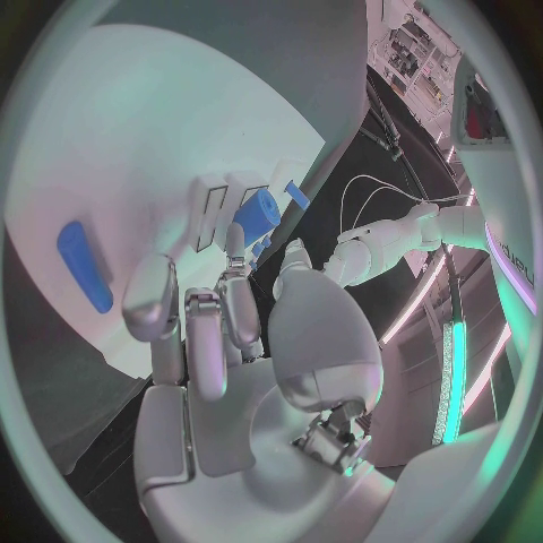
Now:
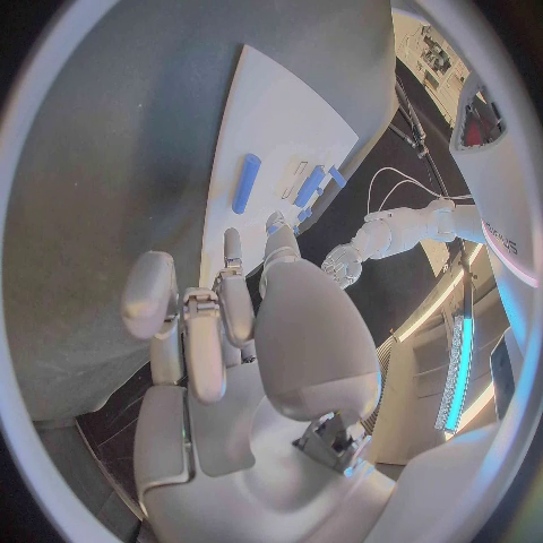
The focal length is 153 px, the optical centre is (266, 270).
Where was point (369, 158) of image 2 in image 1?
[338, 170]
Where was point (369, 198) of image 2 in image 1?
[341, 215]
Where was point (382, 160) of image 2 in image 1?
[351, 170]
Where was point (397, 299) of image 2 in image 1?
[378, 310]
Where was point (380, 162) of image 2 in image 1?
[349, 173]
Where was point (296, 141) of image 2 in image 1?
[190, 159]
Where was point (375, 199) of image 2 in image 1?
[348, 215]
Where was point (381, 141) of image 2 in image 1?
[351, 150]
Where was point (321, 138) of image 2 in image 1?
[255, 144]
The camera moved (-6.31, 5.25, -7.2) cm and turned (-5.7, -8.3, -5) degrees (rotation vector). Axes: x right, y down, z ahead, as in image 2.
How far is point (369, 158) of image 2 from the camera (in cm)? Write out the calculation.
Match in image 1: (338, 170)
Lens distortion: too large to triangulate
Depth by eye ≈ 57.1 cm
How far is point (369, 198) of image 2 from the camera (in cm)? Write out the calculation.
Match in image 1: (341, 215)
Lens distortion: too large to triangulate
Depth by eye ≈ 63.3 cm
